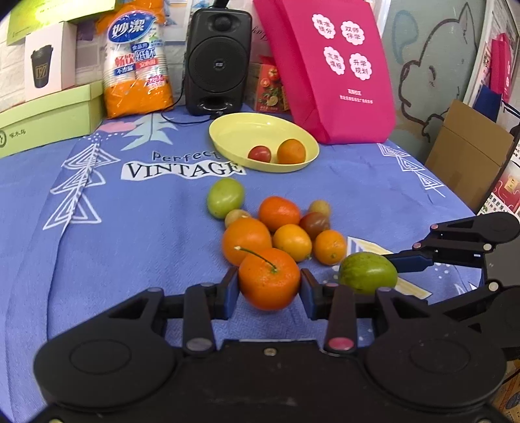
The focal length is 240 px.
[INFO] width of the green fruit at pixel (x=226, y=194) in scene: 4.5 cm
[INFO] the pink bag at pixel (x=325, y=46) / the green fruit at pixel (x=226, y=194) distance: 40.3 cm
[INFO] larger camera distance the green fruit at pixel (x=226, y=194) or the yellow plate: The yellow plate
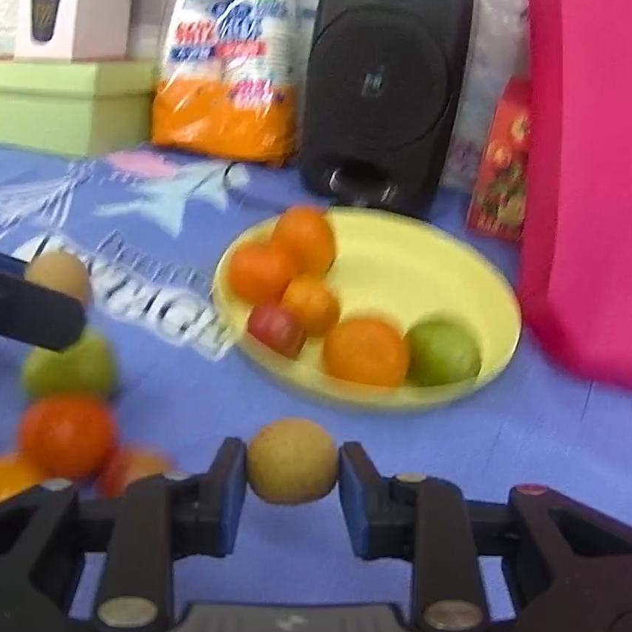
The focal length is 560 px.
[INFO] width of the small orange at pixel (x=364, y=349) in scene: 4.3 cm
[INFO] the small orange at pixel (x=364, y=349) / the green fruit at pixel (x=446, y=355) distance: 4.4 cm
[INFO] larger camera distance the yellow plate or the green fruit at pixel (x=446, y=355): The yellow plate
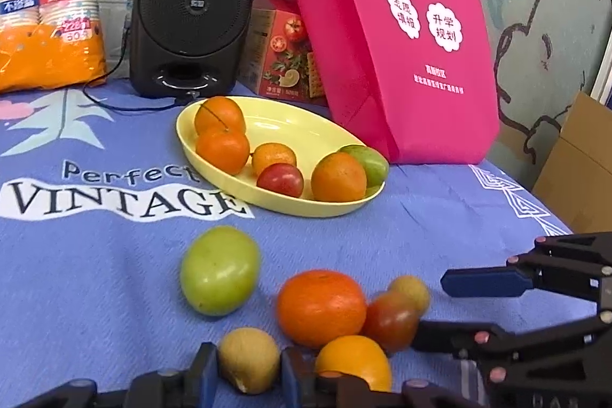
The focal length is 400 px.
[INFO] the round orange citrus fruit at pixel (x=321, y=307) / the green fruit at pixel (x=220, y=266) distance: 5.1 cm
[INFO] larger camera distance the yellow plate or the round orange citrus fruit at pixel (x=321, y=307): The yellow plate
